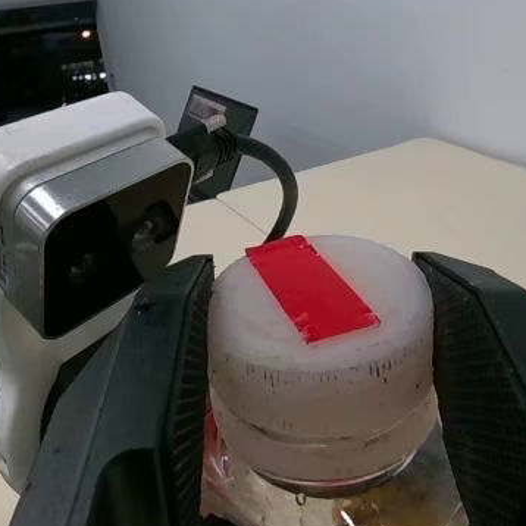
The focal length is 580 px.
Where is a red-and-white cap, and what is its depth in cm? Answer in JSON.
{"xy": [318, 331], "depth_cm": 8.2}
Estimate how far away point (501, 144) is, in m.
0.732
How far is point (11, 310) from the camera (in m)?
0.130
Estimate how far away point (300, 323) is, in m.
0.084
